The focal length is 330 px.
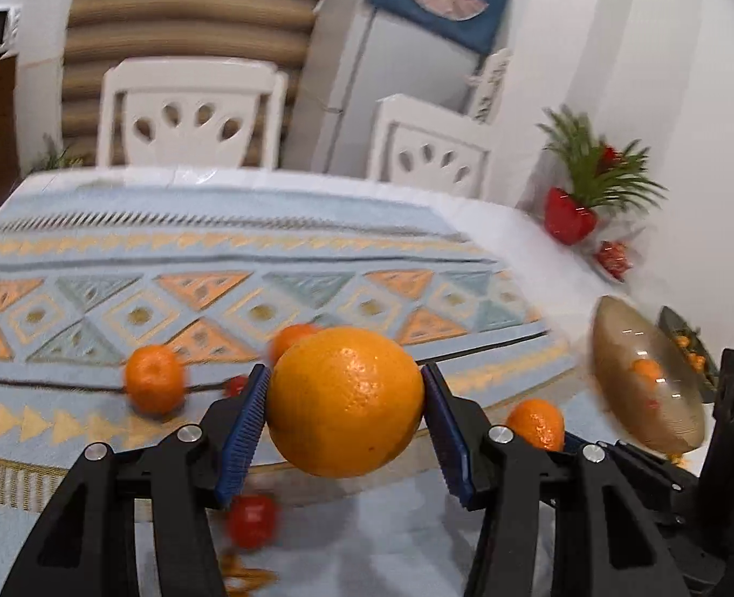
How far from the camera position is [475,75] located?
3.379ft

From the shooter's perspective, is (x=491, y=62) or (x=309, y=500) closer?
(x=309, y=500)

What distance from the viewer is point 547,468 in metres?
0.068

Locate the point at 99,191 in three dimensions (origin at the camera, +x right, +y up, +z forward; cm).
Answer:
(-34.9, 13.8, 31.6)

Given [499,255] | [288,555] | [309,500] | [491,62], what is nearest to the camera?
[288,555]

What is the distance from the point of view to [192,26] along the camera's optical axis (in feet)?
3.243

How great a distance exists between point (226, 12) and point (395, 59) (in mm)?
903

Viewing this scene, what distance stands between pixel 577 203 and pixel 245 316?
0.803 meters

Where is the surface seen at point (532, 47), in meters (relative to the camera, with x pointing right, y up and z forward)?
(0.483, 0.690, 0.649)

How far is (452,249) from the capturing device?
1.437 ft

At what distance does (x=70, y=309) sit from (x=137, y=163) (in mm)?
440

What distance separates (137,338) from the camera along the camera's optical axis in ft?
0.647

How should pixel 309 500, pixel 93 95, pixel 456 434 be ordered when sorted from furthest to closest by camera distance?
pixel 93 95 → pixel 309 500 → pixel 456 434

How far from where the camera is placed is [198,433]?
0.238 ft

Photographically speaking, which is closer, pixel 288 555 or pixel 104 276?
pixel 288 555

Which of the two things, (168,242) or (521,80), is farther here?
(521,80)

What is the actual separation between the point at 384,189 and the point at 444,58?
80.9cm

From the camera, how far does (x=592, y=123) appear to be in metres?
0.697

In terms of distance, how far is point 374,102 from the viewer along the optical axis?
3.333 ft

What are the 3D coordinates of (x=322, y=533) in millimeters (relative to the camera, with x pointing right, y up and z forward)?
(-22, -132, 152)

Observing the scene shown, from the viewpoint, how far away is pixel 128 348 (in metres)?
0.189

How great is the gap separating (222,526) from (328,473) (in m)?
0.098

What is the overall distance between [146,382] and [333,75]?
44.24 inches
